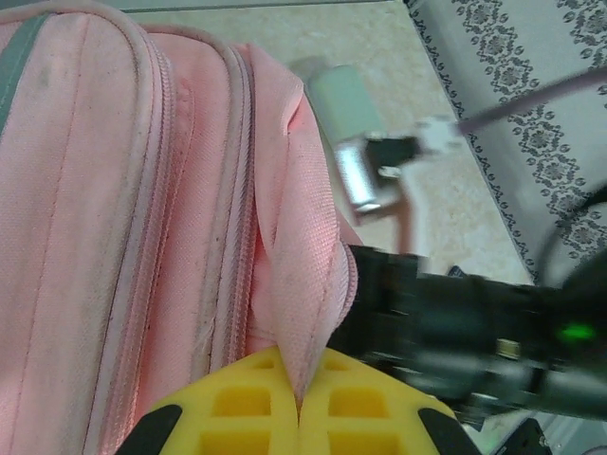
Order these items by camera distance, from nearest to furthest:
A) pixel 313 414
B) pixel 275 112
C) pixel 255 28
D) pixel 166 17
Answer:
pixel 313 414 < pixel 275 112 < pixel 166 17 < pixel 255 28

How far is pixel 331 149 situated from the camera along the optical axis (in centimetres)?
51.2

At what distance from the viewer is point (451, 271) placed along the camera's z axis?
56.2cm

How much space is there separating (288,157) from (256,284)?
35 mm

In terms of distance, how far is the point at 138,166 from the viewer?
0.336 ft

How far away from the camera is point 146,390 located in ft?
0.33

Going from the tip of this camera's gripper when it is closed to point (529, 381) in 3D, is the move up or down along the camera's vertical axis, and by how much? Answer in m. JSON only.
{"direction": "down", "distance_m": 0.029}

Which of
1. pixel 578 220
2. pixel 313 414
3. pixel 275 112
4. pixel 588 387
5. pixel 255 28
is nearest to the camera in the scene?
pixel 313 414

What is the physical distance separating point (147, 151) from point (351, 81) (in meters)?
0.45

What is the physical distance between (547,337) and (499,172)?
25.01 inches

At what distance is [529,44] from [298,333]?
72.0 cm

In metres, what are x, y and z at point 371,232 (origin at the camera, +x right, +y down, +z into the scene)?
(0.102, 0.003, 0.515)

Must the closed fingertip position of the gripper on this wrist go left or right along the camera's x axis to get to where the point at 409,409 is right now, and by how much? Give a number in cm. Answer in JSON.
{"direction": "right", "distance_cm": 1.8}

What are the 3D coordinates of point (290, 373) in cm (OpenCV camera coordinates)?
(-0.1, 2.8, 7.3)

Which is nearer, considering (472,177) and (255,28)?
(255,28)

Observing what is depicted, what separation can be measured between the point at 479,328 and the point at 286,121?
0.398ft

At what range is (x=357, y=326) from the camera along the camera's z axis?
5.81 inches

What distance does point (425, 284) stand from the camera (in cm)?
16.3

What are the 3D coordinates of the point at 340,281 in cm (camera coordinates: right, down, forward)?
(0.9, 1.0, 7.6)

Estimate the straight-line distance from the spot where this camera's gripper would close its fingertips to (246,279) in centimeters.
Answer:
2.7

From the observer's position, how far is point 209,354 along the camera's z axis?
10.0cm

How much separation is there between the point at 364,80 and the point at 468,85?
9.90 inches

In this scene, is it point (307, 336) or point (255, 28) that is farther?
point (255, 28)

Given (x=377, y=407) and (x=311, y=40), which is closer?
(x=377, y=407)

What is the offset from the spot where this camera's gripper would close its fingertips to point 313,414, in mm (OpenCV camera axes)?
(2, -4, -32)

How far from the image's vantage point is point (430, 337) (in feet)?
0.50

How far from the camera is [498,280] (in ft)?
2.00
